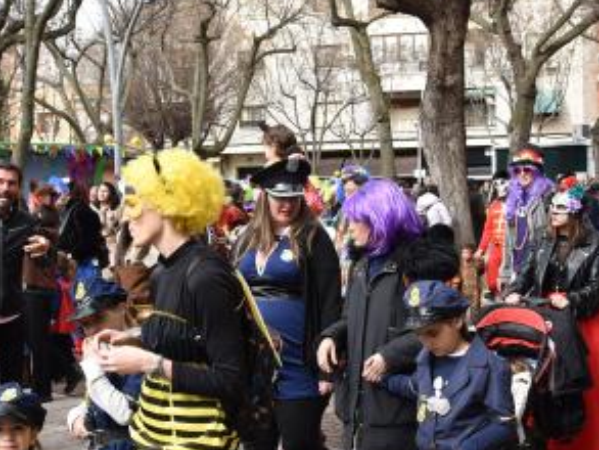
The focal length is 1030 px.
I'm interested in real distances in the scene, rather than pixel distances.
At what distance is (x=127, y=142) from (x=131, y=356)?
36710 millimetres

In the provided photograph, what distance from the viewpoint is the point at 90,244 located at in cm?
831

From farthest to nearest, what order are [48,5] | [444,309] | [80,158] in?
[80,158]
[48,5]
[444,309]

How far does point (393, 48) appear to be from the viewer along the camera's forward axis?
5489 cm

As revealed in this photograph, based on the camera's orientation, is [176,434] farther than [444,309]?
No

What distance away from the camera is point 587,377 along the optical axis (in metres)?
5.82

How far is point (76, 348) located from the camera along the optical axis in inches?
340

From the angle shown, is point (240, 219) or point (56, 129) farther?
point (56, 129)

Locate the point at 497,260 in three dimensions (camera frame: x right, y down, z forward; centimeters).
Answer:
(193, 35, 1000)

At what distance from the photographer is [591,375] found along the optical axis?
6.16 metres

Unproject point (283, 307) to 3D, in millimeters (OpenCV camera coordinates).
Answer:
(-78, 393, 4885)

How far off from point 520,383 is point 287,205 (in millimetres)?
1668

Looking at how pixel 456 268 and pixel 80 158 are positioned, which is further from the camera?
pixel 80 158

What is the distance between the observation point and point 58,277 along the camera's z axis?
863 centimetres

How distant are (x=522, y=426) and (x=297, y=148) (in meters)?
1.93

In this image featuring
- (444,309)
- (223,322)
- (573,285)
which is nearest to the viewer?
(223,322)

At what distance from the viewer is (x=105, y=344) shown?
3.19 m

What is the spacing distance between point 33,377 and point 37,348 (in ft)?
0.81

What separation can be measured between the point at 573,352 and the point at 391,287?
1.81 m

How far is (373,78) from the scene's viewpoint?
73.5 feet

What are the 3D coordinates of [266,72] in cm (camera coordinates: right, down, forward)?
(-155, -722, 4877)

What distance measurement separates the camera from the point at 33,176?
2701 cm

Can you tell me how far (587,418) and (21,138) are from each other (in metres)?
15.6
